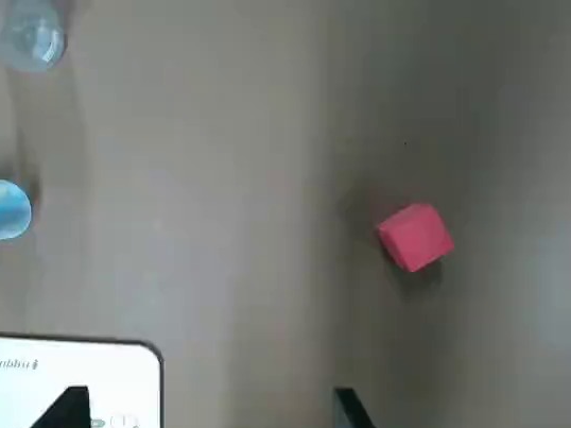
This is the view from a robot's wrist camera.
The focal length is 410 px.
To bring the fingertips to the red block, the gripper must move 22.3 centimeters to the right, 3.4 centimeters up and 35.6 centimeters forward.
